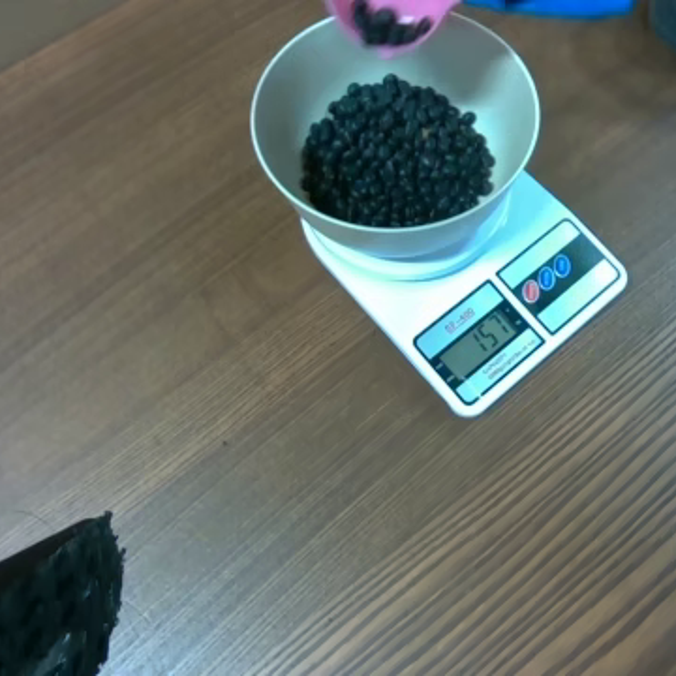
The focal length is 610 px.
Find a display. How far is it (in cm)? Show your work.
Position in the image: (492, 335)
Opposite edges: (450, 368), (507, 319)
Span in pixels = √((507 - 450)² + (368 - 319)²) = 75 px
Physical span ≈ 4.9 cm
Distance from the camera = focal length × physical span / span in pixels = 610 × 4.9 / 75 = 39.9 cm
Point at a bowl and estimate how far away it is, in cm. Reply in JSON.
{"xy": [466, 64], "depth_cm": 39.6}
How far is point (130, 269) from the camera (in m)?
0.432
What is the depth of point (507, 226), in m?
0.413
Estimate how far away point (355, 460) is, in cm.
38.3
